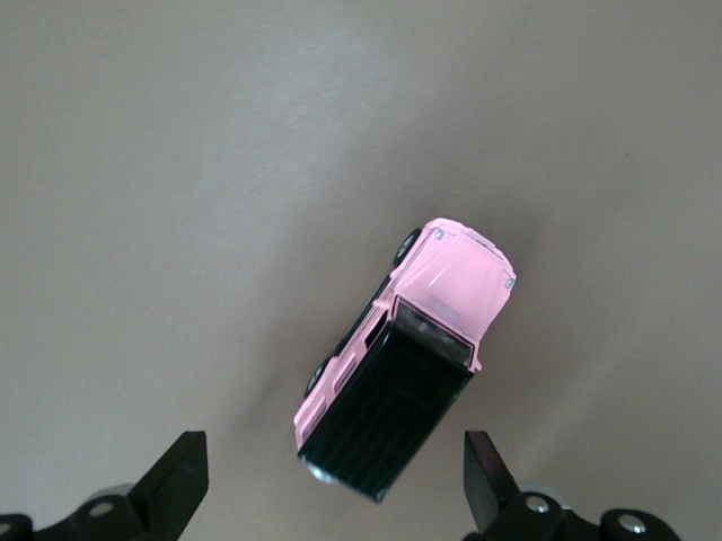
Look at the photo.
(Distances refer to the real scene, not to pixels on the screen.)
Please give distance of the spot at x=179, y=177 from the spot at x=125, y=334. Don't use digits. eight centimetres
Is distance camera to the spot at x=564, y=105 smaller than 10 centimetres? Yes or no? no
How distant is the spot at x=688, y=185 from the spot at x=137, y=451? Don't use digits. thirty-one centimetres
Work out how far the spot at x=301, y=158 is from the camera's viewpoint. Don't use digits. twenty centimetres
At what distance from the camera does the spot at x=688, y=185 appear? Don't use digits. twenty-one centimetres
Estimate the distance from the camera to the spot at x=137, y=451. Don't use digits. twenty-two centimetres
Is the spot at x=179, y=177 more than 9 centimetres from where the picture was taken? Yes or no? yes
In this picture, how far from the camera is the spot at x=404, y=82? Don't use digits. twenty centimetres
